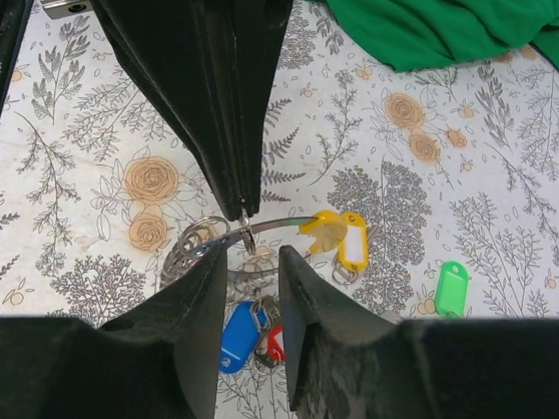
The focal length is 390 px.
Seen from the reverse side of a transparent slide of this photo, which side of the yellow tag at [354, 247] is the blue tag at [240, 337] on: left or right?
Right.
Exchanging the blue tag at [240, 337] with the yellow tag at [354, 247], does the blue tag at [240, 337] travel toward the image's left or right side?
Right.
